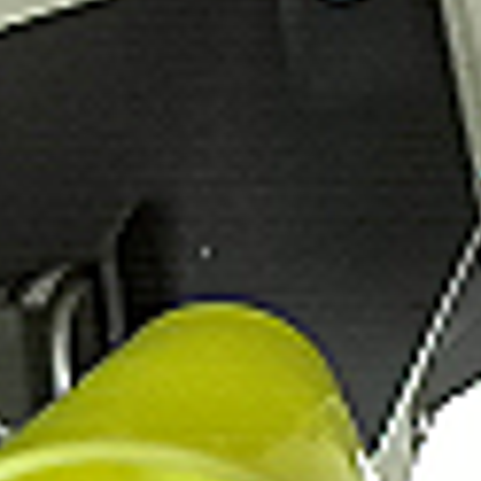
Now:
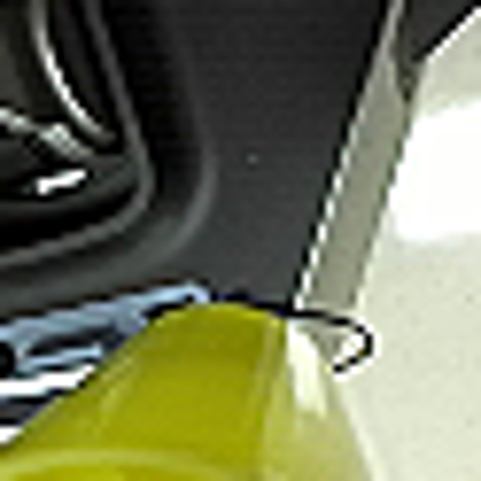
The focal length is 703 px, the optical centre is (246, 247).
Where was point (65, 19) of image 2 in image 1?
[88, 329]
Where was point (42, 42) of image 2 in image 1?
[59, 353]
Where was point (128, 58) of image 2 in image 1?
hidden
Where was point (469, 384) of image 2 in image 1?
out of view
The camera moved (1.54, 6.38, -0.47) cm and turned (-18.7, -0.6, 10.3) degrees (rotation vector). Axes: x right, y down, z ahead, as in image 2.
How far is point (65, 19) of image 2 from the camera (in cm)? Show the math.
Match in image 1: (88, 329)
Lens distortion: small
Corrected for the turn = (88, 329) rotated by (18.7, 0.6, -10.3) degrees = (91, 125)
Shift in y = 125 - 19 = 106 px
Pixels from centre = 125 - 247 = -122 px
Depth = (focal length · move down - pixels from centre · move ahead) / shift = (703 · 6.38 - (-122) · (-0.47)) / 106 = (4485.14 - 57.34) / 106 = 4427.8 / 106 = 41.8 cm
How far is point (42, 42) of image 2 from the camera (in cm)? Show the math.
Match in image 1: (59, 353)
Lens distortion: small
Corrected for the turn = (59, 353) rotated by (18.7, 0.6, -10.3) degrees = (69, 154)
Shift in y = 154 - 42 = 112 px
Pixels from centre = 154 - 247 = -93 px
Depth = (focal length · move down - pixels from centre · move ahead) / shift = (703 · 6.38 - (-93) · (-0.47)) / 112 = (4485.14 - 43.71) / 112 = 4441.43 / 112 = 39.7 cm
